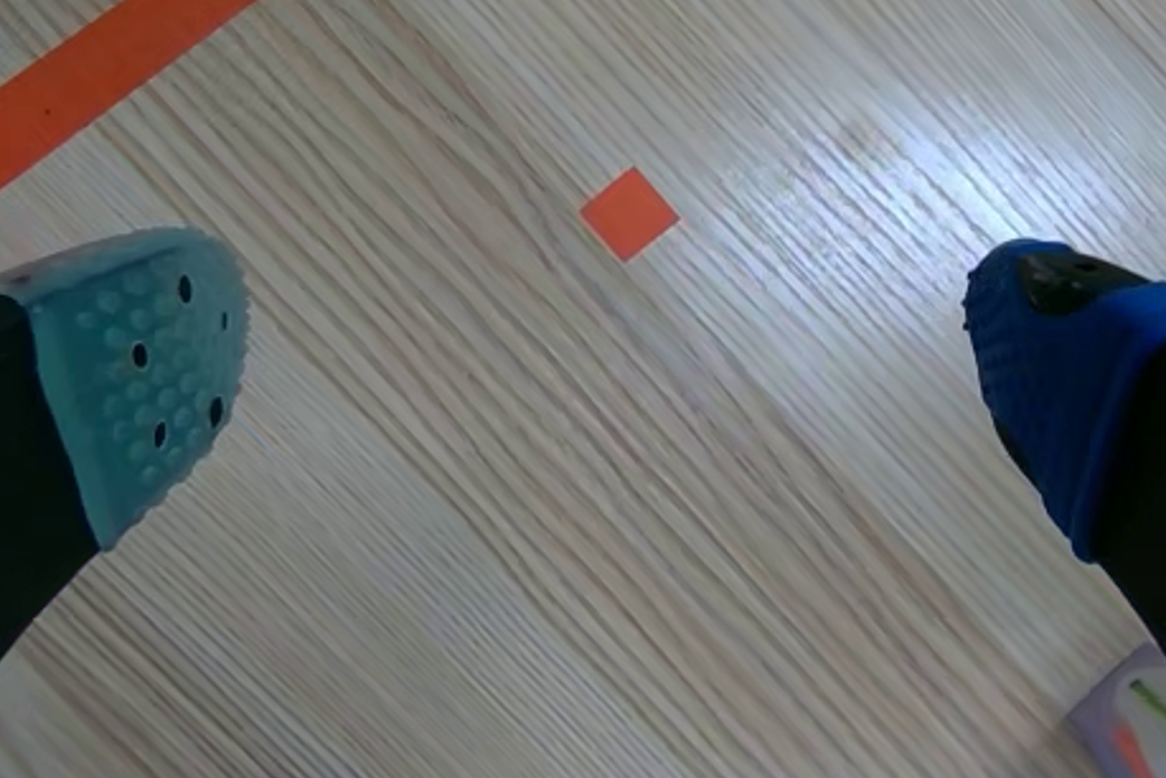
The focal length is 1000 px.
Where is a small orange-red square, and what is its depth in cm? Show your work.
Pixel: (628, 214)
Edges: (603, 237), (656, 190)
Span in pixels = sqrt((656 - 603)^2 + (237 - 190)^2) = 71 px
True span ≈ 1.9 cm
Distance from the camera = focal length * true span / span in pixels = 1000 * 1.9 / 71 = 26.8 cm
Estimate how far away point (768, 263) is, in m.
0.277
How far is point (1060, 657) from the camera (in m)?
0.279
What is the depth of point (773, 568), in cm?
26.5
